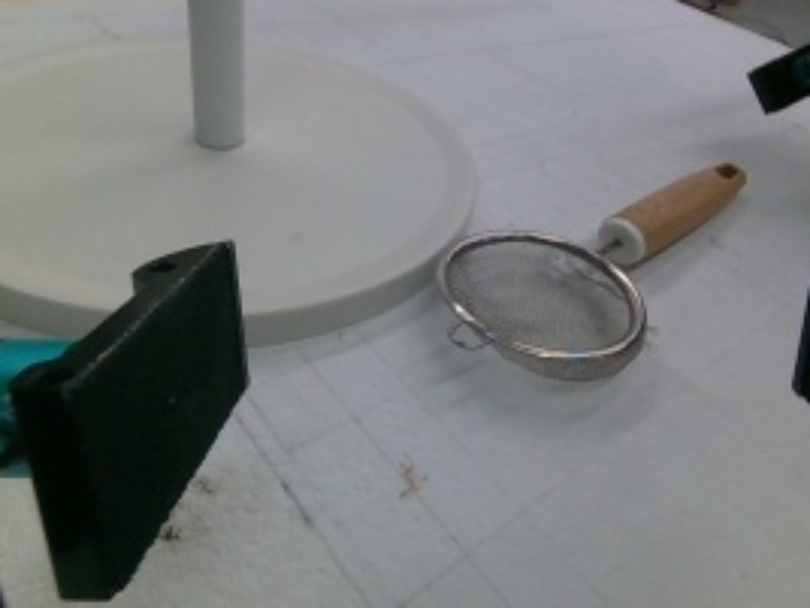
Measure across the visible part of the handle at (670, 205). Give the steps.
True size ≈ 2.0 cm
Edges: (662, 188), (684, 231)
Size in the image = √((684 - 662)² + (231 - 188)²) = 48 px
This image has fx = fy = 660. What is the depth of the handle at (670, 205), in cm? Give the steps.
Depth = focal length · true size / size in the image = 660 · 2.0 / 48 = 27.5 cm
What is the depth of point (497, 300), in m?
0.23
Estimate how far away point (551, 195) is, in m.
0.30
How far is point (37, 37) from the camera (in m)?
0.33
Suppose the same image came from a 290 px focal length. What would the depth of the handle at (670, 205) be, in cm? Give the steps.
Depth = focal length · true size / size in the image = 290 · 2.0 / 48 = 12.1 cm
